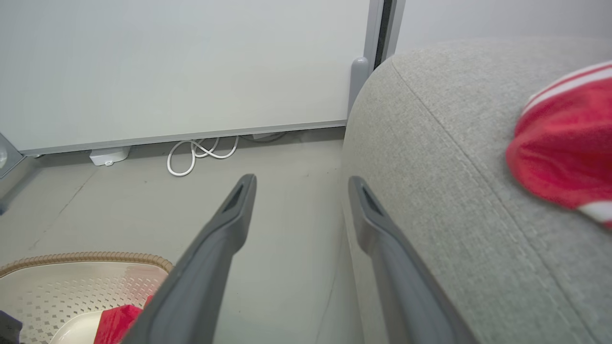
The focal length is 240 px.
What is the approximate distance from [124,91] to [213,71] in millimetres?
216

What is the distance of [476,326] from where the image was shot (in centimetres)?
9.7

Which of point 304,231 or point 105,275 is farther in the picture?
point 304,231

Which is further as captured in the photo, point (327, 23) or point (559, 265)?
point (327, 23)

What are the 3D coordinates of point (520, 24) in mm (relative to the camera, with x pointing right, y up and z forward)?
(488, 330, 492)

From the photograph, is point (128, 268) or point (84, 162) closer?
point (128, 268)

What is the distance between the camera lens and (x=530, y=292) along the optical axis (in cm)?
8.6

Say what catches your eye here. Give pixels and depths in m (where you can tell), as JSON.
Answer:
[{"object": "white cable", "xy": [201, 150]}, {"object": "grey seat", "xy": [431, 143], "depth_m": 0.159}]

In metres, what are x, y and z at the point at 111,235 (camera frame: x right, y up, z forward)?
(-0.416, -0.140, 0.491)

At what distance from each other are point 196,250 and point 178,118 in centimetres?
61.3

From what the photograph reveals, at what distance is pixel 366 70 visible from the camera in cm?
54.3

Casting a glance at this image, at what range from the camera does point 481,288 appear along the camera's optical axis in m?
0.101

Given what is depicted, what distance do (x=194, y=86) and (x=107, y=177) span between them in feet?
1.202

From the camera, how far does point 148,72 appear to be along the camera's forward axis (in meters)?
0.505

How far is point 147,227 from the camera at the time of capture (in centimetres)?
50.4

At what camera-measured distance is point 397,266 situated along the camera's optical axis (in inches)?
2.52

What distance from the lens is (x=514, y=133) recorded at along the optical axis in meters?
0.128

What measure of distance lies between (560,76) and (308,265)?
0.408 metres
